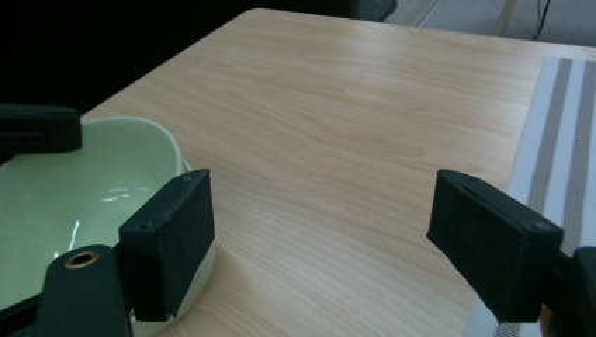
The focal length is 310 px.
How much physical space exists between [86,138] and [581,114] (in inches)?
16.35

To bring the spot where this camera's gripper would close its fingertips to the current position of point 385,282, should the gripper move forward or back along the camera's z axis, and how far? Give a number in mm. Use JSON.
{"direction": "forward", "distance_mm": 98}

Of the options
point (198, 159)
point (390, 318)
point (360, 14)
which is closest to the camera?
point (390, 318)

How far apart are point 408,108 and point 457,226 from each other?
0.270m

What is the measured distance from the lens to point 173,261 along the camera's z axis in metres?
0.069

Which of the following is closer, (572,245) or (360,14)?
(572,245)

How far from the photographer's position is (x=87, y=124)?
0.621 feet

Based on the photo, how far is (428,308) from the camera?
7.71 inches

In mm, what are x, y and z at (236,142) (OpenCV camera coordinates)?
(-65, -28, 331)

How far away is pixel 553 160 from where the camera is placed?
10.09 inches

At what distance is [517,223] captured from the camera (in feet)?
0.209

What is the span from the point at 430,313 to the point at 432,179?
0.371 feet

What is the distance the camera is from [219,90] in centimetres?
40.7

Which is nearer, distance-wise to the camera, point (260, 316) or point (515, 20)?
point (260, 316)

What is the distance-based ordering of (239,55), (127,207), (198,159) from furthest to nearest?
(239,55)
(198,159)
(127,207)

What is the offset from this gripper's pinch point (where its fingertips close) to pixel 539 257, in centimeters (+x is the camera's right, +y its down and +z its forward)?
(4.1, 1.2, -5.0)

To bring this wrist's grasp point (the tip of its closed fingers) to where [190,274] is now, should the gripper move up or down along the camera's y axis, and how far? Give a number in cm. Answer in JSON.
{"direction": "down", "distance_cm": 2.1}

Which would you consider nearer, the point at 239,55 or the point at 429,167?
the point at 429,167

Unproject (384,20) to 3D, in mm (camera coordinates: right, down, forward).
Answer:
(503, -855, 1756)

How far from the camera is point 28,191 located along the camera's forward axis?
18.7cm

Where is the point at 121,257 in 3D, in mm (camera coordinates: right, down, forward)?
(-37, 19, 63)

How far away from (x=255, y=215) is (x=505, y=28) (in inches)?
65.28

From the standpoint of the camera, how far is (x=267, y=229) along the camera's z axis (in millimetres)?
253

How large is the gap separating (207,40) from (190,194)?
20.31 inches

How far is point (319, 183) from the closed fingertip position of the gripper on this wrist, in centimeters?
16.5

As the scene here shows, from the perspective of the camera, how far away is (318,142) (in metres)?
0.313

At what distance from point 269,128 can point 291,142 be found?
0.038 metres
